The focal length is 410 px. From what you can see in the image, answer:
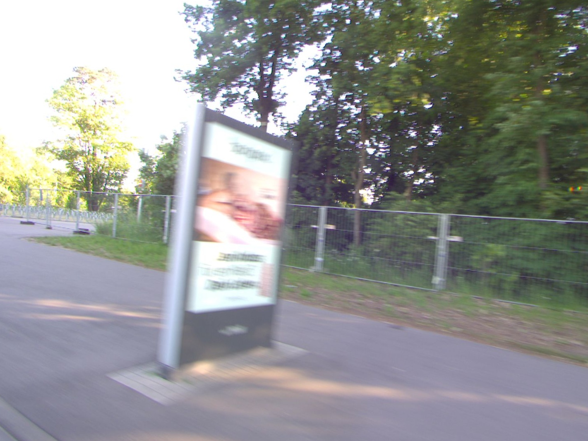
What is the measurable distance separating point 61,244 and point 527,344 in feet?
46.9

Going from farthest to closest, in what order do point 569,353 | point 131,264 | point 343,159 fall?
point 343,159 > point 131,264 > point 569,353

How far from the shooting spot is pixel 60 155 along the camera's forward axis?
213 ft

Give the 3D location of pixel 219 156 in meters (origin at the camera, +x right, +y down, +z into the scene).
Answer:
(-0.70, -0.58, 3.99)

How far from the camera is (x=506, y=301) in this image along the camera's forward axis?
8.53m

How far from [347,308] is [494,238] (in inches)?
225

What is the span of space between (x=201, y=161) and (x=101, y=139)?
64835mm

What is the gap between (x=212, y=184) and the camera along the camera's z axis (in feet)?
12.9

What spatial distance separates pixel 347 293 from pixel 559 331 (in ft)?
13.3

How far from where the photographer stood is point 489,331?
642 centimetres

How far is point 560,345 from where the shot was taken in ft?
18.6

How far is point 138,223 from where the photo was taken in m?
20.0

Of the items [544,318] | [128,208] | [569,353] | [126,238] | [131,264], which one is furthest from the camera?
[128,208]

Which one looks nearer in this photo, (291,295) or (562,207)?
(291,295)

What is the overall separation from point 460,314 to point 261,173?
16.9 feet

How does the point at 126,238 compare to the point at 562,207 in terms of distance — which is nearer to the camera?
the point at 562,207

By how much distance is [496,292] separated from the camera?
30.6ft

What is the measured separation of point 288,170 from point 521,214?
27.3ft

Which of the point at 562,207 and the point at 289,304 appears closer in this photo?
the point at 289,304

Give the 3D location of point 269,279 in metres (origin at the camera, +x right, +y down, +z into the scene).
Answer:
(-0.27, 0.65, 4.60)

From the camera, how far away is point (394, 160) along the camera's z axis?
15.4m

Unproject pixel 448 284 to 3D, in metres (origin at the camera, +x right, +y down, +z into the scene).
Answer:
(3.76, 1.49, 9.56)

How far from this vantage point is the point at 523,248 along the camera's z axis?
31.6 ft
